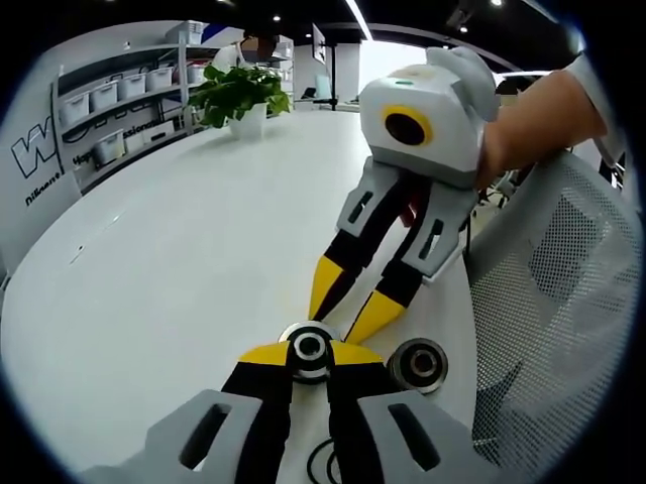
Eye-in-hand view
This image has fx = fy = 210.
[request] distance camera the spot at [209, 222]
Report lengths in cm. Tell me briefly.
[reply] In this image, the depth of the spot at [209, 222] is roughly 26.2 cm.
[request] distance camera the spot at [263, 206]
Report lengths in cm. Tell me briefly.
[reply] In this image, the depth of the spot at [263, 206] is roughly 29.0 cm.
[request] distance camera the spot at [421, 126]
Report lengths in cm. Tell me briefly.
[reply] In this image, the depth of the spot at [421, 126] is roughly 8.5 cm.
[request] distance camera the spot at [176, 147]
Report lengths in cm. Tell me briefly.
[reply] In this image, the depth of the spot at [176, 147] is roughly 73.1 cm.
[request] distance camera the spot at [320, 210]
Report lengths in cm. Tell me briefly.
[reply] In this image, the depth of the spot at [320, 210] is roughly 28.2 cm.
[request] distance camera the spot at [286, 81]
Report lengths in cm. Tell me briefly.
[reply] In this image, the depth of the spot at [286, 81] is roughly 338.8 cm.
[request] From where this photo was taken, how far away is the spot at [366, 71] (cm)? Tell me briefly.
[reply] Relative to the camera, the spot at [366, 71] sits at a depth of 368.1 cm.
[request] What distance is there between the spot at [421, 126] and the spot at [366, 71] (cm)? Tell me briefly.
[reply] The distance from the spot at [421, 126] to the spot at [366, 71] is 549.8 cm.
